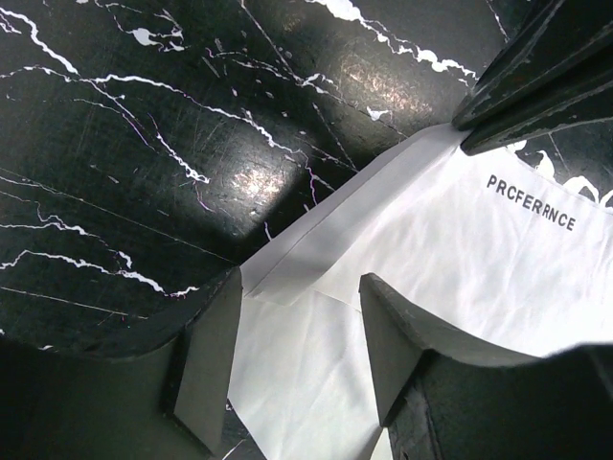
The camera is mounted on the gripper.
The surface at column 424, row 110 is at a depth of 18.9 centimeters.
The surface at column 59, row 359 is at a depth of 4.1 centimeters.
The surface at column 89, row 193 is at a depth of 14.5 centimeters.
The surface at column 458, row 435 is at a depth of 6.1 centimeters.
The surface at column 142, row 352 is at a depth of 6.7 centimeters.
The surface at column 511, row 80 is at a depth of 9.1 centimeters.
